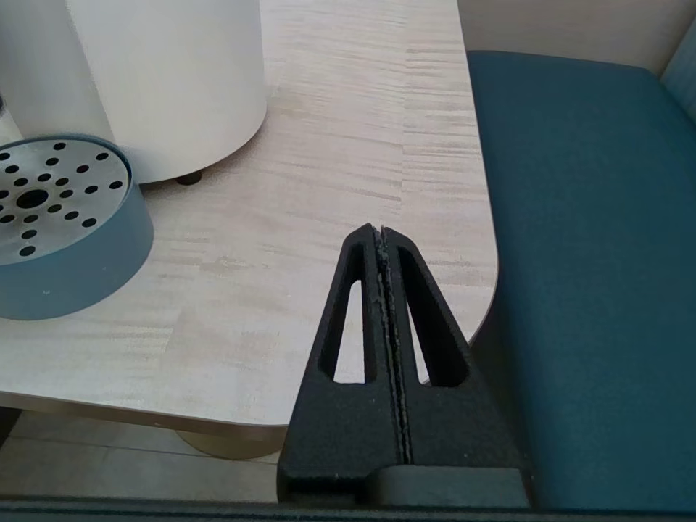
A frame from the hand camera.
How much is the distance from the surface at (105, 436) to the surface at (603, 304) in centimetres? 101.2 centimeters
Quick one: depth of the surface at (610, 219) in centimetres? 77.3 centimeters
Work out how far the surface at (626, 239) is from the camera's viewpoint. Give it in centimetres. 74.3 centimeters
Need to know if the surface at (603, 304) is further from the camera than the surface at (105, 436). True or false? false
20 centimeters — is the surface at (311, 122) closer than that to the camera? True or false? false
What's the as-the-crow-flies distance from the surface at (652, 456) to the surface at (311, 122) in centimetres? 51.1 centimeters
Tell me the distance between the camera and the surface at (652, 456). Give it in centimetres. 52.0 centimeters
